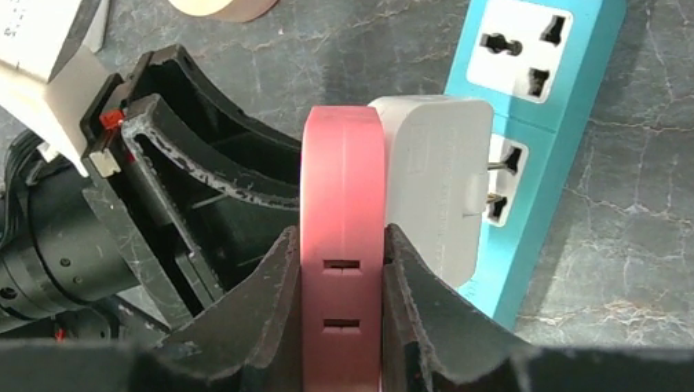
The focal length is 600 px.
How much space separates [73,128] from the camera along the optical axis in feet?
0.617

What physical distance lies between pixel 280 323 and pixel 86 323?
0.449 m

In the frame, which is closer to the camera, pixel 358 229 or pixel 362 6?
pixel 358 229

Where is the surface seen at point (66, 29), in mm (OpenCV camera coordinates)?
(-84, -50, 175)

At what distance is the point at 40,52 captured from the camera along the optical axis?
0.578 feet

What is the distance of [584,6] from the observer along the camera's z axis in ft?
0.657

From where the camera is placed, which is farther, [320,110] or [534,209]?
[534,209]

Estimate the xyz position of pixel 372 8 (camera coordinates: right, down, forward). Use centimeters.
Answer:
(1.3, -9.2, 29.0)

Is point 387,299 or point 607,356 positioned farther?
point 387,299

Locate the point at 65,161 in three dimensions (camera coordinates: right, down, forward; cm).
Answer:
(-10.6, -1.3, 22.5)

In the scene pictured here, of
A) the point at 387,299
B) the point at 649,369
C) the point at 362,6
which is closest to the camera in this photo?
the point at 649,369

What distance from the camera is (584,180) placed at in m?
0.237

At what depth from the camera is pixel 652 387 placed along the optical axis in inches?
1.33

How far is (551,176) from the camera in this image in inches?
8.63

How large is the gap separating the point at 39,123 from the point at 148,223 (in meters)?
0.048

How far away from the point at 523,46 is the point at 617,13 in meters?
0.034

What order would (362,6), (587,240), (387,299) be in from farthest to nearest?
(362,6) > (587,240) > (387,299)

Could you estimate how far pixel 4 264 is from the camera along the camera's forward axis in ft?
0.713

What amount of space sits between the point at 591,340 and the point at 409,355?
0.195 m

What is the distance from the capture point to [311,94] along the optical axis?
12.57 inches

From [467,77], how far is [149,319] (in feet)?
1.034

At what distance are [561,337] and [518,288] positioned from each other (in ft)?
0.105

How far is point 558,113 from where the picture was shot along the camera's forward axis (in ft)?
0.687
